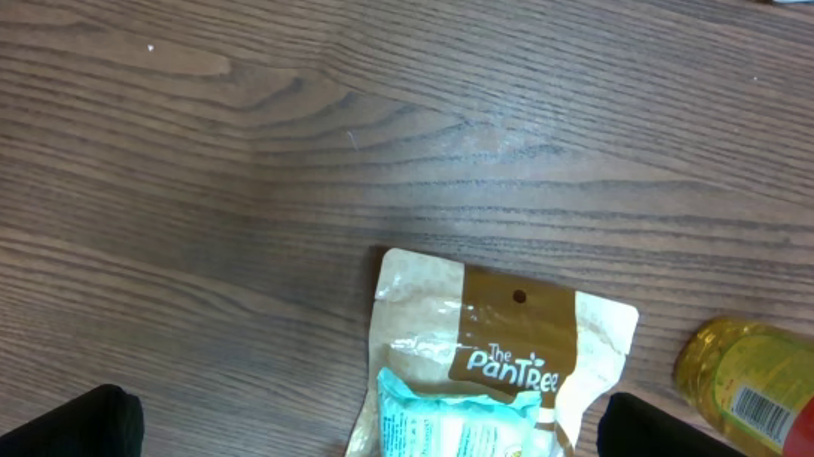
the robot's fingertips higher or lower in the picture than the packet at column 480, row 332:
Lower.
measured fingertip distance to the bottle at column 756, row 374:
0.236 metres.
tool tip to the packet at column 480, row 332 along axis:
0.128 metres.
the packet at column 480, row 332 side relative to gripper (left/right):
Right.
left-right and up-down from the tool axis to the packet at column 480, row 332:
0.058 metres right, 0.075 metres down.
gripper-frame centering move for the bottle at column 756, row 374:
0.190 metres right, 0.087 metres down.
